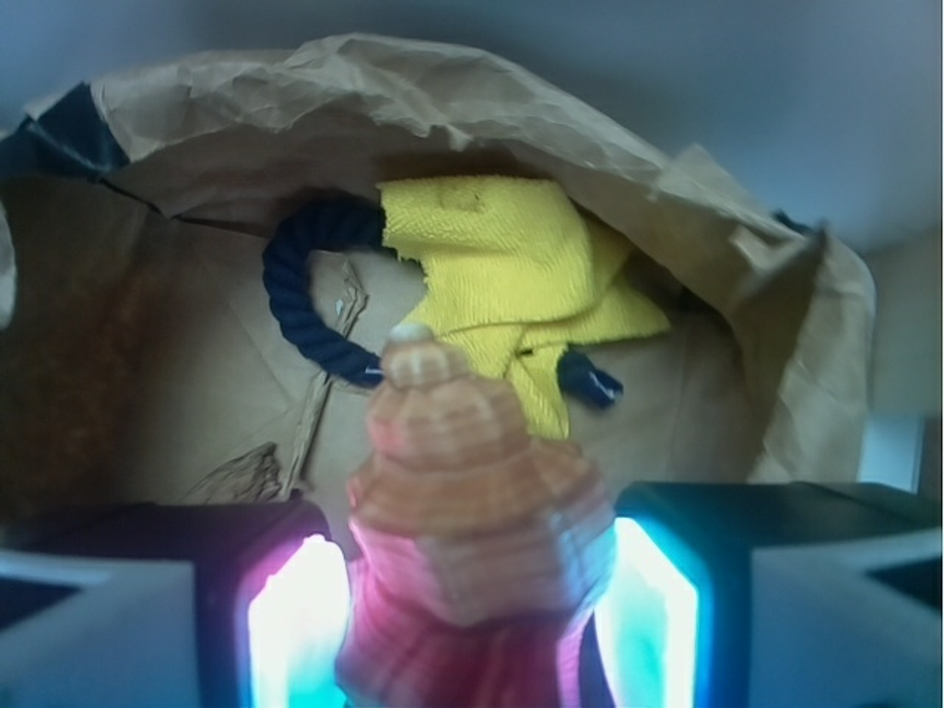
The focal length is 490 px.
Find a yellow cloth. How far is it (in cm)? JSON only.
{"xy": [522, 272], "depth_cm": 17.7}
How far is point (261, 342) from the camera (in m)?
0.21
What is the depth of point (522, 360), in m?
0.18
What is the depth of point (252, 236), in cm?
21.9
